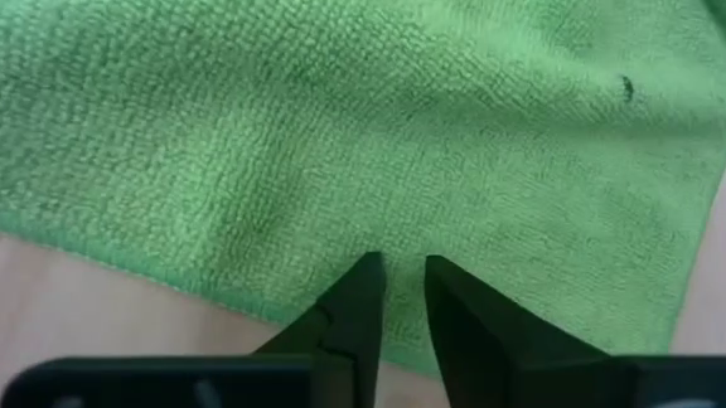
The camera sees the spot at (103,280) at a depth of 7.9 cm.
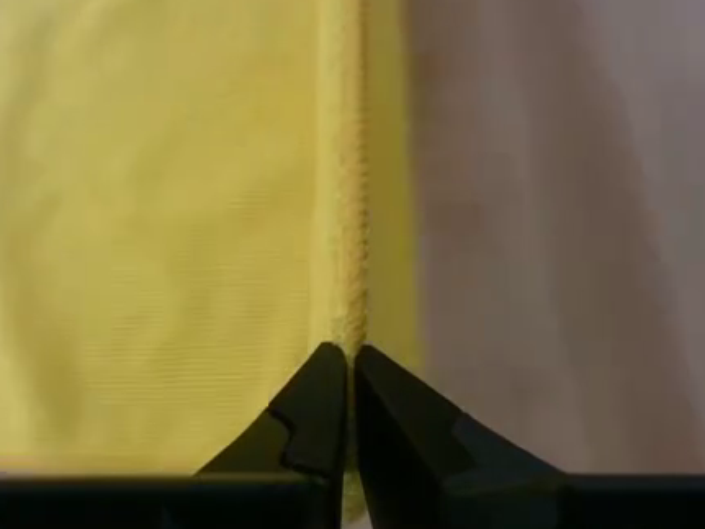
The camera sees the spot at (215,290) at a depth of 18.4 cm.
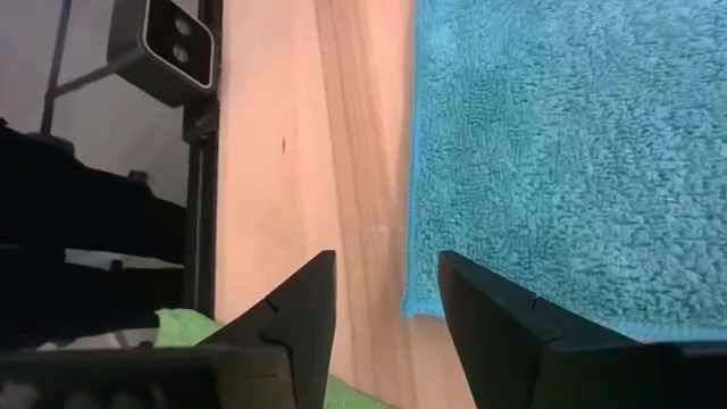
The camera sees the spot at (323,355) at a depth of 8.2 cm.
